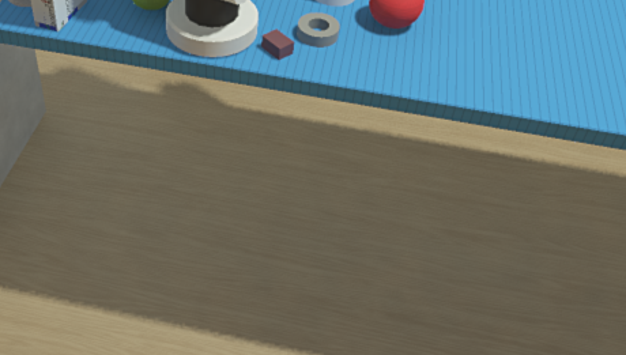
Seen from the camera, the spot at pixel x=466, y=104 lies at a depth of 106.9cm.
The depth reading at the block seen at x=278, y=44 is 108.6cm.
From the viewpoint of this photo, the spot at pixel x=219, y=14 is 106.1cm away.
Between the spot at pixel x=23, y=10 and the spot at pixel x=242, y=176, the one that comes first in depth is the spot at pixel x=23, y=10.
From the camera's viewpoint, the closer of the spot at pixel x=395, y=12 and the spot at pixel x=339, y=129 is the spot at pixel x=395, y=12.
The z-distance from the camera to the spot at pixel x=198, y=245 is 170.7cm.
